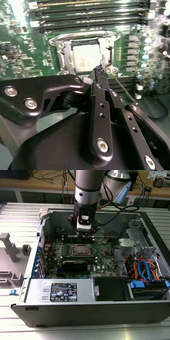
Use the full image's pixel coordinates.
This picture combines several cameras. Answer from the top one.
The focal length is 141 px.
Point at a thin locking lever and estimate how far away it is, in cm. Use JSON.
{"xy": [126, 91], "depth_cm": 25.3}
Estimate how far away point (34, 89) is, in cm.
8.2
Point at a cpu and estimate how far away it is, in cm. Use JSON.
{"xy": [86, 58], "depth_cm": 21.4}
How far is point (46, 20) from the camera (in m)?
0.18
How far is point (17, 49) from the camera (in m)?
0.21
